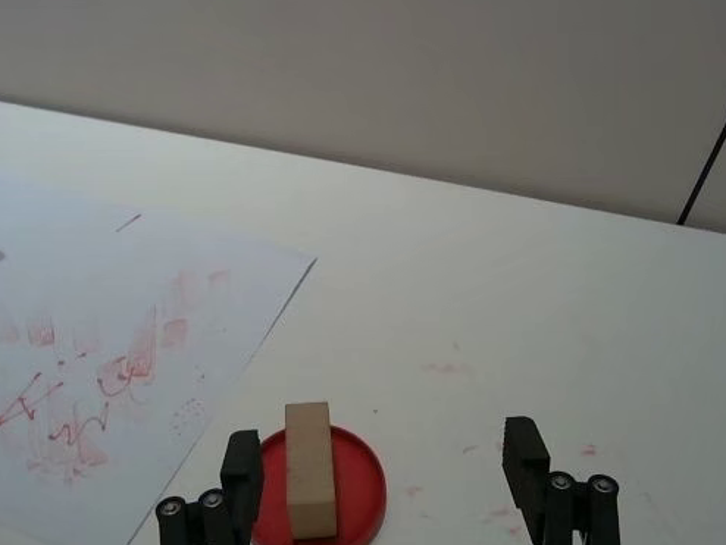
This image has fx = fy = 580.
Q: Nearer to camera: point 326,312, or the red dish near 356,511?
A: the red dish near 356,511
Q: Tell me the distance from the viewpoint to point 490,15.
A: ~37.4cm
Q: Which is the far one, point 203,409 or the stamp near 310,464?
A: point 203,409
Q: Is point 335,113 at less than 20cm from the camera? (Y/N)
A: N
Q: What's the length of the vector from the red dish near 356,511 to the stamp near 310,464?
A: ~4.4cm
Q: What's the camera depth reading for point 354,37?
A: ~40.4cm
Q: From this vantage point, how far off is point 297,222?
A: ~39.5cm
